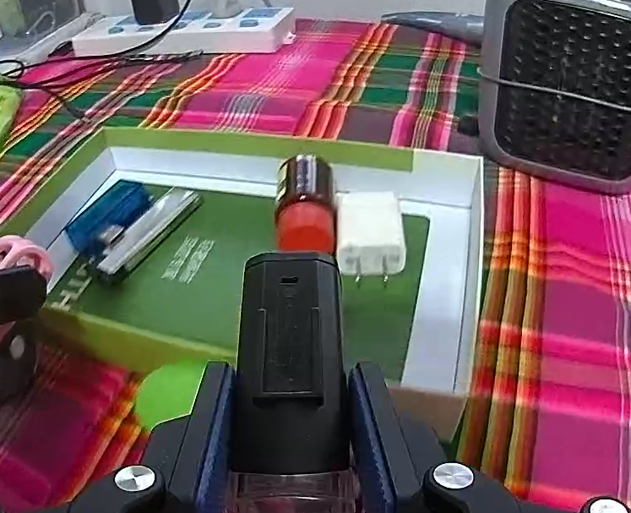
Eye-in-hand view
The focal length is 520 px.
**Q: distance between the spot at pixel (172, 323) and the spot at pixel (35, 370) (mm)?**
72 mm.

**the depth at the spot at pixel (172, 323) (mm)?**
237 mm.

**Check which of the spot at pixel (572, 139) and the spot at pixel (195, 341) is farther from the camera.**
The spot at pixel (572, 139).

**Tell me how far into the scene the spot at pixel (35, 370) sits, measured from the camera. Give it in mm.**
215 mm.

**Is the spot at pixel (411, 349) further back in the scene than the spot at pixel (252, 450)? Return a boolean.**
True

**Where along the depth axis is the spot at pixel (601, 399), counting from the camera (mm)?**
192 mm.

